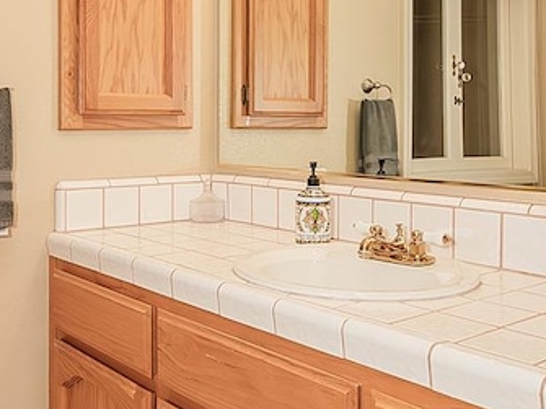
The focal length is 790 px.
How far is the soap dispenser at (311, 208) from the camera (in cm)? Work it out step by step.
Edge pixels: (313, 161), (313, 244)
Real size ≈ 20.3 cm
Size in the image = 244 − 161 = 83 px
Distance = focal length × real size / size in the image = 790 × 20.3 / 83 = 193.2 cm
